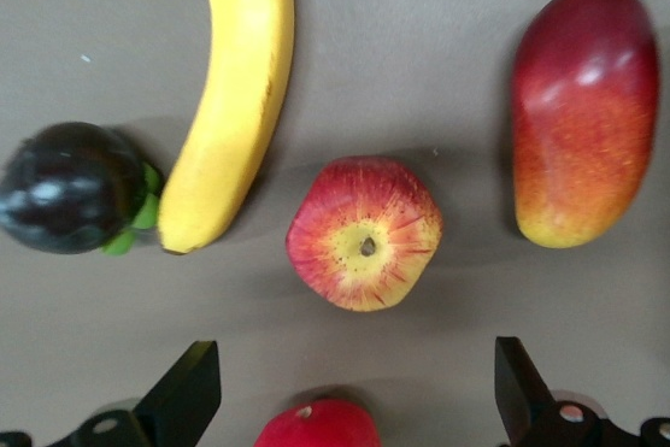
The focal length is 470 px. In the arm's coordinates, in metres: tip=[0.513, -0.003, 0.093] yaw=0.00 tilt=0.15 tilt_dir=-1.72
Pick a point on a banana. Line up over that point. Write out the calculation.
Banana: pixel (229, 58)
Going straight down, the gripper lands at: (366, 298)
Gap right in the picture: about -0.058 m
Gap up in the picture: about 0.101 m
Picture right, in the arm's axes = (cos(yaw), sin(yaw)) = (cos(0.00), sin(0.00)) = (1.000, 0.000)
Picture up, in the arm's axes = (-sin(yaw), cos(yaw)) = (0.000, 1.000)
Move = gap right * picture right + gap up * picture up = -0.058 * (1.000, 0.000) + 0.101 * (0.000, 1.000) = (-0.058, 0.101) m
Goal = tip + move = (0.513, -0.003) + (-0.058, 0.101) = (0.455, 0.098) m
Length of the move = sqrt((-0.058)^2 + 0.101^2) = 0.116 m
Lined up to begin with (within 0.02 m)? 0.116 >= 0.02, so no
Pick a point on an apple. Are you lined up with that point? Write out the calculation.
Apple: pixel (363, 250)
Going straight down, the gripper lands at: (366, 298)
Gap right in the picture: about -0.001 m
Gap up in the picture: about 0.020 m
Picture right, in the arm's axes = (cos(yaw), sin(yaw)) = (cos(0.00), sin(0.00)) = (1.000, 0.000)
Picture up, in the arm's axes = (-sin(yaw), cos(yaw)) = (0.000, 1.000)
Move = gap right * picture right + gap up * picture up = -0.001 * (1.000, 0.000) + 0.020 * (0.000, 1.000) = (-0.001, 0.020) m
Goal = tip + move = (0.513, -0.003) + (-0.001, 0.020) = (0.512, 0.017) m
Length of the move = sqrt((-0.001)^2 + 0.020^2) = 0.02002 m
Lined up (within 0.02 m)? 0.02002 >= 0.02, so no
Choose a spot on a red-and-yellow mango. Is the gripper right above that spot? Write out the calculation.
Red-and-yellow mango: pixel (585, 113)
Going straight down, the gripper lands at: (366, 298)
Gap right in the picture: about 0.091 m
Gap up in the picture: about 0.076 m
Picture right, in the arm's axes = (cos(yaw), sin(yaw)) = (cos(0.00), sin(0.00)) = (1.000, 0.000)
Picture up, in the arm's axes = (-sin(yaw), cos(yaw)) = (0.000, 1.000)
Move = gap right * picture right + gap up * picture up = 0.091 * (1.000, 0.000) + 0.076 * (0.000, 1.000) = (0.091, 0.076) m
Goal = tip + move = (0.513, -0.003) + (0.091, 0.076) = (0.604, 0.073) m
Length of the move = sqrt(0.091^2 + 0.076^2) = 0.119 m
Lined up (within 0.02 m)? 0.119 >= 0.02, so no
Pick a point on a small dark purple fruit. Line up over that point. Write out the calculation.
Small dark purple fruit: pixel (72, 187)
Going straight down, the gripper lands at: (366, 298)
Gap right in the picture: about -0.127 m
Gap up in the picture: about 0.048 m
Picture right, in the arm's axes = (cos(yaw), sin(yaw)) = (cos(0.00), sin(0.00)) = (1.000, 0.000)
Picture up, in the arm's axes = (-sin(yaw), cos(yaw)) = (0.000, 1.000)
Move = gap right * picture right + gap up * picture up = -0.127 * (1.000, 0.000) + 0.048 * (0.000, 1.000) = (-0.127, 0.048) m
Goal = tip + move = (0.513, -0.003) + (-0.127, 0.048) = (0.386, 0.045) m
Length of the move = sqrt((-0.127)^2 + 0.048^2) = 0.136 m
Lined up to begin with (within 0.02 m)? 0.136 >= 0.02, so no
